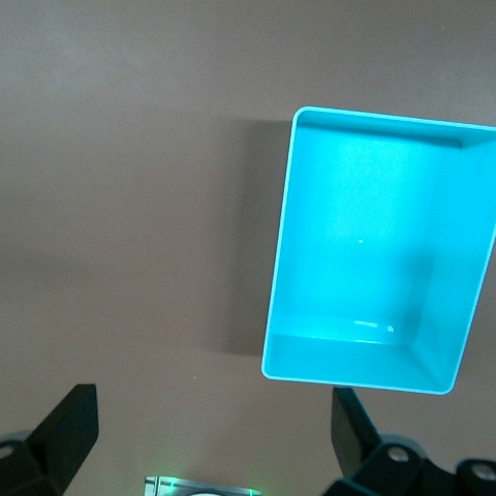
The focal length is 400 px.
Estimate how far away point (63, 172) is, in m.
0.532
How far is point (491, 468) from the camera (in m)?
0.095
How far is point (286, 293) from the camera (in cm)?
57.2
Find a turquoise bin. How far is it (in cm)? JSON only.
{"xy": [393, 206], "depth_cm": 53.6}
